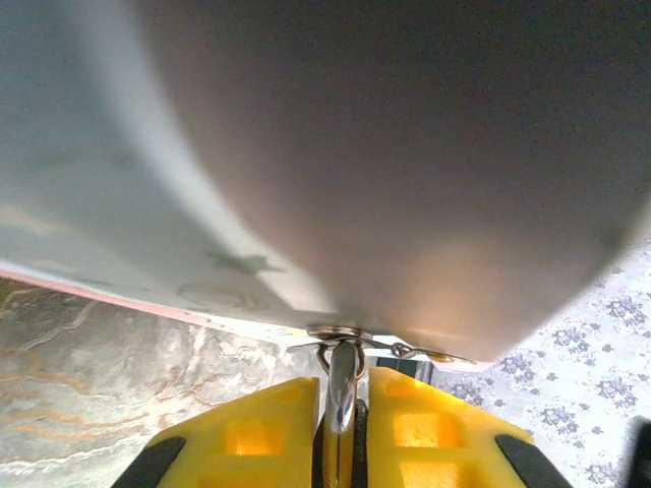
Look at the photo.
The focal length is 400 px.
From the lens, the point at <185, 444> is about 6.2 cm away.
The point at <601, 319> and the point at <570, 376> sit about 9.6 cm from each other.
The image puts the point at <136, 370> at a depth of 11.5 cm.
Looking through the camera, the point at <585, 397> is about 56.8 cm away.
The camera sees the point at <274, 444> at a depth of 6.6 cm.
